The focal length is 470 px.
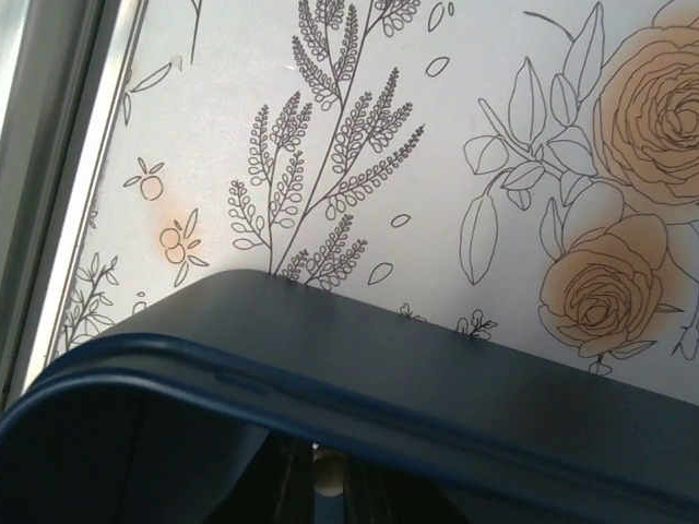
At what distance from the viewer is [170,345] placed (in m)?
0.061

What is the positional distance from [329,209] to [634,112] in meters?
0.069

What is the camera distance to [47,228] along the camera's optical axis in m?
0.115

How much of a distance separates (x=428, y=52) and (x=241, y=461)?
0.108 metres

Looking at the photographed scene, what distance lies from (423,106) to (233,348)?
0.070 metres

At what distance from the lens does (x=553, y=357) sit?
4.39 inches

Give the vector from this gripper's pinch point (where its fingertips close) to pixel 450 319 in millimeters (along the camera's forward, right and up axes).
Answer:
(17, 26, 21)

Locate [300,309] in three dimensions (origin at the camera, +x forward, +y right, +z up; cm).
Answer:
(9.1, -1.0, -0.9)

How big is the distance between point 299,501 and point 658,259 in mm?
93

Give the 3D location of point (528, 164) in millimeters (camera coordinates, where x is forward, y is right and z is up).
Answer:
(105, 39, 22)

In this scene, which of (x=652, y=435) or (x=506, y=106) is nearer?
(x=652, y=435)

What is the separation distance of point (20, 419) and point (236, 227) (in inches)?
2.48

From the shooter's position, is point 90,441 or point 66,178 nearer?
point 90,441

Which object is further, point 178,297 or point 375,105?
point 375,105

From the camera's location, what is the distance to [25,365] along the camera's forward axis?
123 mm

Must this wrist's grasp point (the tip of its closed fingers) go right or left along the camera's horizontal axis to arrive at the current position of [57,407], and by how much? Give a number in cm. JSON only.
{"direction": "left", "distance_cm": 3.9}

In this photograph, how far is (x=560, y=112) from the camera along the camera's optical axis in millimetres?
103

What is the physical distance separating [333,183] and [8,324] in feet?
0.313

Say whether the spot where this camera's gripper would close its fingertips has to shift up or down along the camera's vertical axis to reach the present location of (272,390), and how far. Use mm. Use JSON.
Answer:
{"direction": "up", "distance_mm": 19}

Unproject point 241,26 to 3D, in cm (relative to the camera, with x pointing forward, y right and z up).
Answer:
(10.4, -2.4, 5.3)

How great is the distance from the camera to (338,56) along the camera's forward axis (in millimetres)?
104

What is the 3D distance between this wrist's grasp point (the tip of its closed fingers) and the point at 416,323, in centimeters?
3.0

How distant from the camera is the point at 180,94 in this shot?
107 millimetres

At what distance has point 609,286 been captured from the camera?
10.9cm

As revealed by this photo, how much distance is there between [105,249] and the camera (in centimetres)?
11.4
